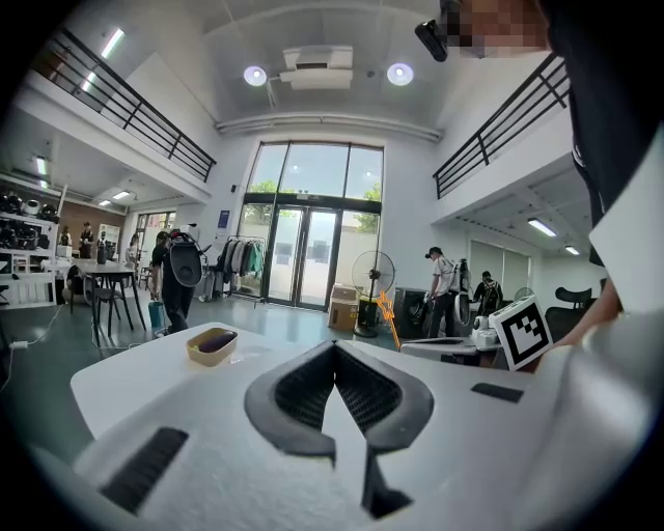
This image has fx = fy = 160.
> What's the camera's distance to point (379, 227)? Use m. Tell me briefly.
About 3.70 m from the camera.
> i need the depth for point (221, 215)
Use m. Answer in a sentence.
It's roughly 3.54 m from the lens.
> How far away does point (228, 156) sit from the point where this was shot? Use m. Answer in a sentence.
Point (228, 156) sits about 3.62 m away.
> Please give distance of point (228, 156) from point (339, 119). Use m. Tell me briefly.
About 3.35 m.
